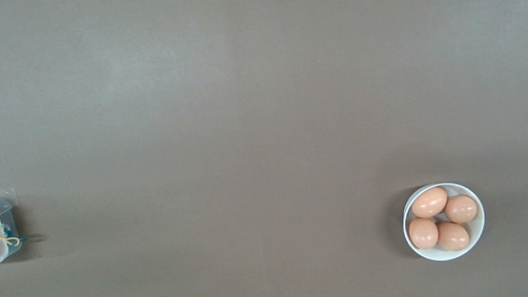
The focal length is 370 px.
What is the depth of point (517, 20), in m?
0.52
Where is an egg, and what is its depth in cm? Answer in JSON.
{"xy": [431, 201], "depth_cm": 53.0}
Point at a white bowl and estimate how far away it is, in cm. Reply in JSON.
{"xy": [475, 225], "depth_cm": 54.2}
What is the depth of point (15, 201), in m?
0.58
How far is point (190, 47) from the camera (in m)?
0.53
